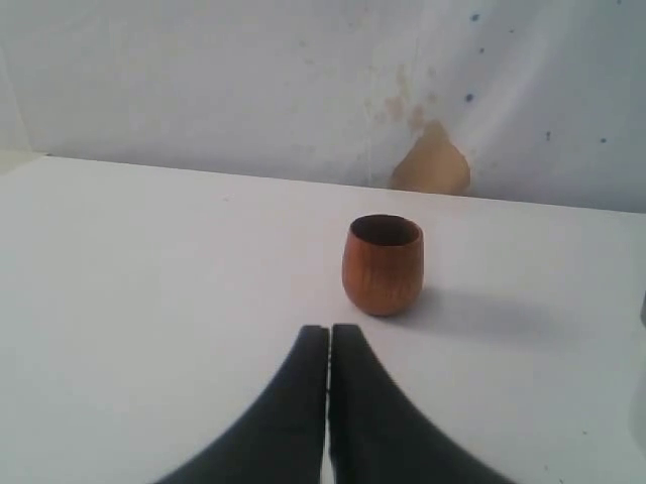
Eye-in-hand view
Camera distance of the wooden cup at <383, 264>? Tell me briefly. The camera is separated from the wooden cup at <383, 264> by 42.4 centimetres.
Which has the lower depth value, pixel <453, 436> or pixel <20, 353>? Tell me briefly. In the depth comparison of pixel <453, 436> and pixel <20, 353>, the closer one is pixel <453, 436>.
Quick one: pixel <209, 308> nearer the lens than pixel <351, 197>? Yes
Is it the case that pixel <31, 192> lies farther from the camera than pixel <515, 283>? Yes
From the camera's point of view, is pixel <512, 139> more than 40 centimetres away? Yes
